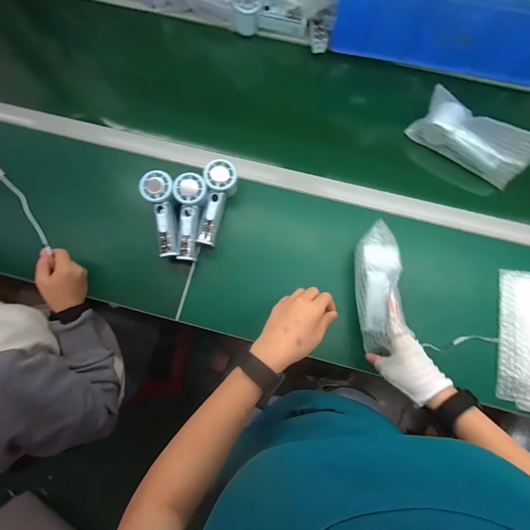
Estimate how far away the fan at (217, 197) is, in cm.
57.2
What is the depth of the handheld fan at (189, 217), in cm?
55.6
